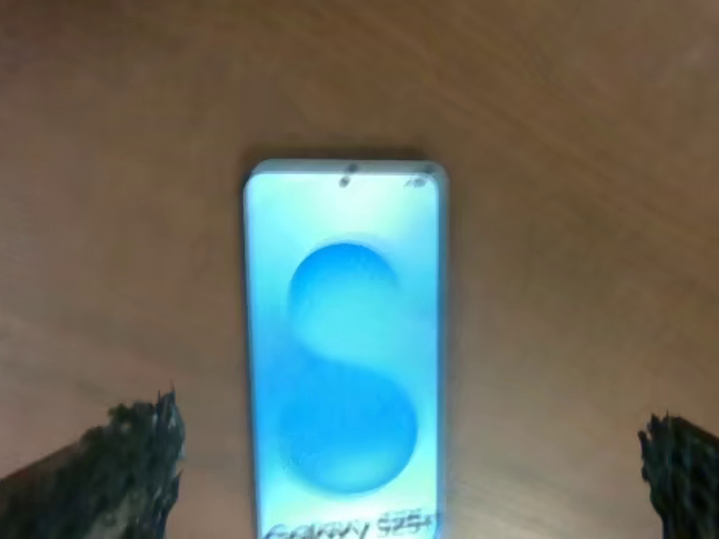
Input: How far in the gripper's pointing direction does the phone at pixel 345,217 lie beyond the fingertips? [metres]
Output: 0.108
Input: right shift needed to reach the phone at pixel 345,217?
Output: no
